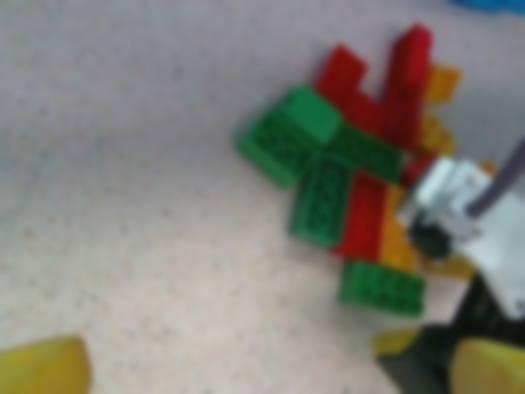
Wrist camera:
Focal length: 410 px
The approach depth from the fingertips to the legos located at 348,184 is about 0.211 metres.
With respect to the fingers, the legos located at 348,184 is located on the right.
